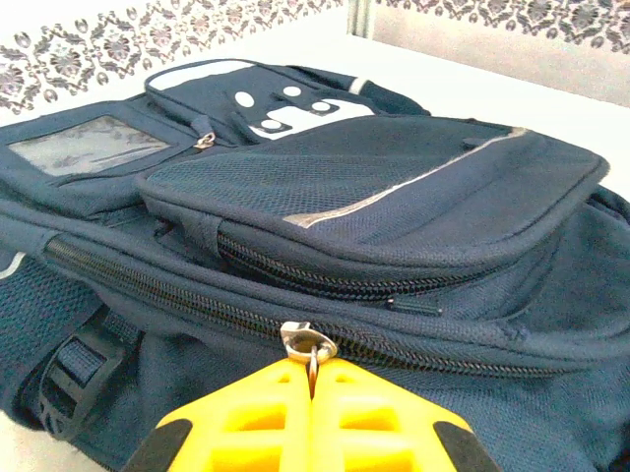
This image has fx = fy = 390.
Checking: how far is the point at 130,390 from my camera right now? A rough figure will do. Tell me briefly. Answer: Estimated at 14 centimetres.
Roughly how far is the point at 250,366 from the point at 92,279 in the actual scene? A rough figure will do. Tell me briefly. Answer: 6 centimetres or so.
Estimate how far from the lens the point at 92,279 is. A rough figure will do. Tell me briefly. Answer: Maybe 13 centimetres.
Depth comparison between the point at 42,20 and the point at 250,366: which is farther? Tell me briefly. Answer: I'd go with the point at 42,20.
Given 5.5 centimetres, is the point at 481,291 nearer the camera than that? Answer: no
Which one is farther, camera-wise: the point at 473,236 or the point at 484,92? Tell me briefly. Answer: Farther: the point at 484,92
